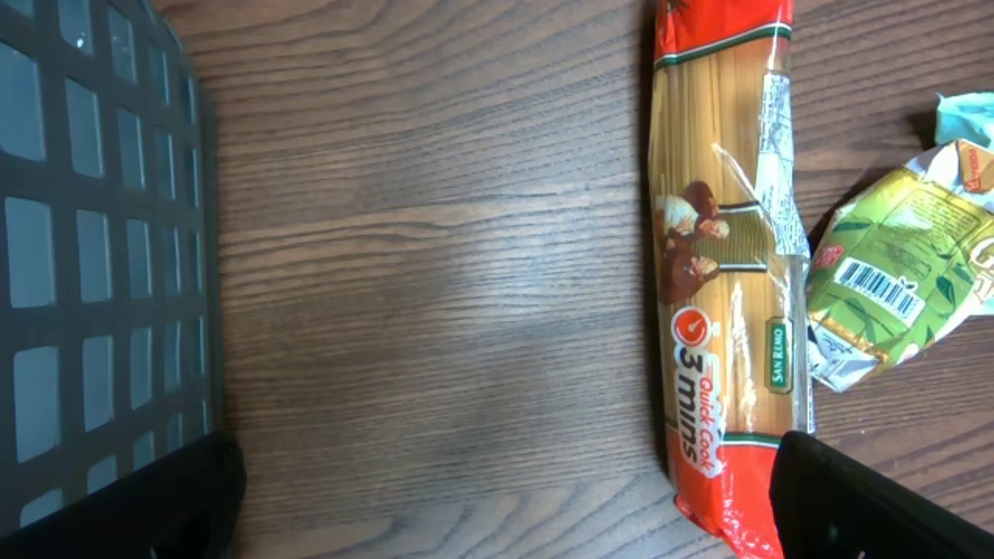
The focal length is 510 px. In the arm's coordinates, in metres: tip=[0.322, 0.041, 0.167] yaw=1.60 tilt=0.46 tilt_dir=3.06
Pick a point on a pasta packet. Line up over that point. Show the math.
Pasta packet: pixel (730, 235)
Spot straight below the gripper: (479, 345)
Error right in the picture ≈ 0.110 m
Error up in the picture ≈ 0.055 m
Picture right, in the arm's axes = (cos(yaw), sin(yaw)) = (cos(1.60), sin(1.60)) = (-0.029, 1.000)
Picture up, in the arm's axes = (-sin(yaw), cos(yaw)) = (-1.000, -0.029)
Move = error right × picture right + error up × picture up = 0.110 × (-0.029, 1.000) + 0.055 × (-1.000, -0.029) = (-0.058, 0.108) m
New position = tip + move = (0.322, 0.041) + (-0.058, 0.108) = (0.264, 0.149) m
Distance to move = √((-0.058)² + 0.108²) = 0.123 m
Lined up before the move (within 0.02 m)? 0.123 ≥ 0.02, so no
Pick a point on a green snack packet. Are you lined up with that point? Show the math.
Green snack packet: pixel (903, 269)
Spot straight below the gripper: (479, 345)
Error right in the picture ≈ 0.200 m
Error up in the picture ≈ 0.041 m
Picture right, in the arm's axes = (cos(yaw), sin(yaw)) = (cos(1.60), sin(1.60)) = (-0.029, 1.000)
Picture up, in the arm's axes = (-sin(yaw), cos(yaw)) = (-1.000, -0.029)
Move = error right × picture right + error up × picture up = 0.200 × (-0.029, 1.000) + 0.041 × (-1.000, -0.029) = (-0.047, 0.199) m
New position = tip + move = (0.322, 0.041) + (-0.047, 0.199) = (0.275, 0.240) m
Distance to move = √((-0.047)² + 0.199²) = 0.204 m
Lined up (within 0.02 m)? 0.204 ≥ 0.02, so no
